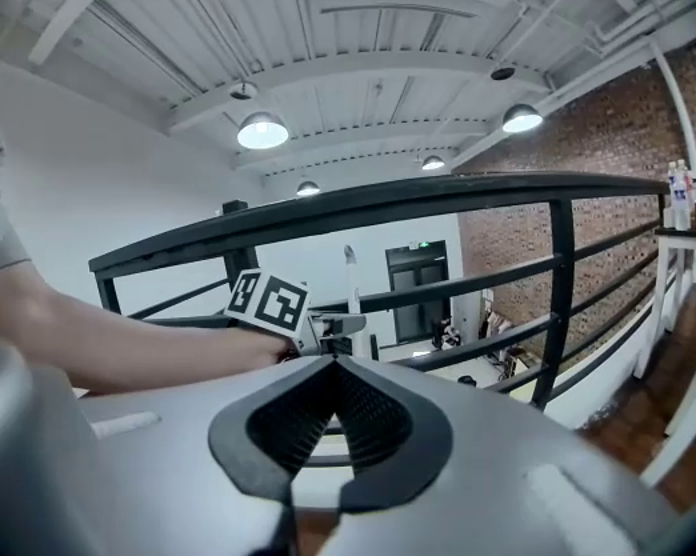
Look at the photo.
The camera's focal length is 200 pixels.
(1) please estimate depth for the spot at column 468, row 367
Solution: 4.72m.
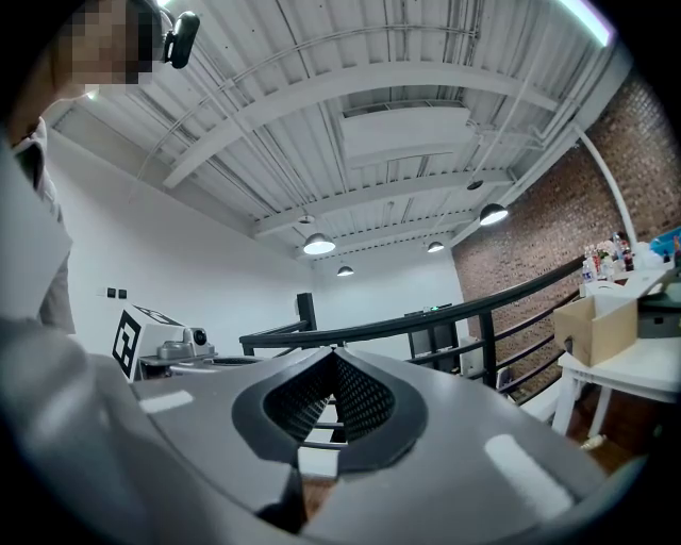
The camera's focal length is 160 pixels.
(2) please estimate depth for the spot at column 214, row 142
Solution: 1.09m.
